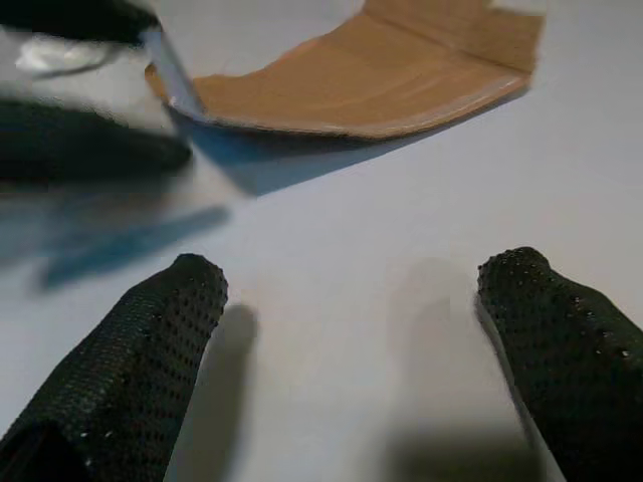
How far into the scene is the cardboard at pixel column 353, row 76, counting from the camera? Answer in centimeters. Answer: Approx. 23.4cm
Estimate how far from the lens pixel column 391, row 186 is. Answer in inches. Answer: Approx. 6.0in
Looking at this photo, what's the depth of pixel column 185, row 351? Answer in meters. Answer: Approx. 0.077m
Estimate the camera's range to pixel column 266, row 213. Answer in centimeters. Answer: Approx. 15.1cm
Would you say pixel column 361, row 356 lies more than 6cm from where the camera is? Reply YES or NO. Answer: YES
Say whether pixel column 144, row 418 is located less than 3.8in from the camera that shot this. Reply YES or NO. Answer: YES
